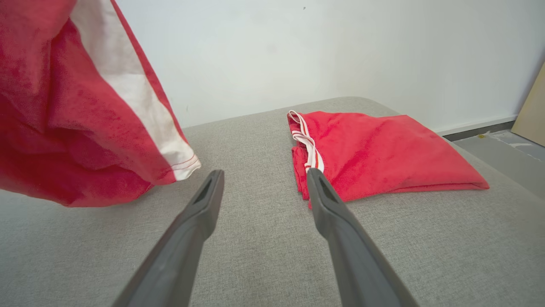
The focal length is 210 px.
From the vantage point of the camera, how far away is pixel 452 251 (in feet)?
0.599

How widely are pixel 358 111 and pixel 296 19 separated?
322 mm

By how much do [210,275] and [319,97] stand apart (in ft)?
2.054

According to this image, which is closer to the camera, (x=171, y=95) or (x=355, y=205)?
(x=355, y=205)

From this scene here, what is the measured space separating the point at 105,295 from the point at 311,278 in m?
0.194

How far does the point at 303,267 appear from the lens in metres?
0.189

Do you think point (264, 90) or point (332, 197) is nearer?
point (332, 197)

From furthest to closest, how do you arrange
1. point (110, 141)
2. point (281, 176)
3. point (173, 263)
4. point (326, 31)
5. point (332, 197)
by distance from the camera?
point (326, 31)
point (281, 176)
point (110, 141)
point (332, 197)
point (173, 263)

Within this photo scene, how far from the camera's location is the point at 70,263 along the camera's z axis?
0.213 m

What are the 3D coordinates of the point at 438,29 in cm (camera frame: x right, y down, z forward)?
(50.9, -42.5, 60.6)

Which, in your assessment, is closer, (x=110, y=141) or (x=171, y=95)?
(x=110, y=141)

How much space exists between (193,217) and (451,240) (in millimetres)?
235

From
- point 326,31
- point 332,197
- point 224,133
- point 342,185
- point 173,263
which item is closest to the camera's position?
point 173,263

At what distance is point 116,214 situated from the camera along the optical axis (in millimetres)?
258

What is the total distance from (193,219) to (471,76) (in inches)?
40.29

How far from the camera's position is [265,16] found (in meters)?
0.540

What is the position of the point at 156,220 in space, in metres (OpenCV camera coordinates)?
(-0.138, 0.061, 0.243)

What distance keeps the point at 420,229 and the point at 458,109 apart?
2.790 feet

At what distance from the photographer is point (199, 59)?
1.876 feet

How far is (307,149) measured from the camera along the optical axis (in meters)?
0.279

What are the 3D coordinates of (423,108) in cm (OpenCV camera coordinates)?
(55.6, -21.9, 74.7)

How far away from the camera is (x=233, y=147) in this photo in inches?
13.85

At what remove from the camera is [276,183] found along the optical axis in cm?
26.9
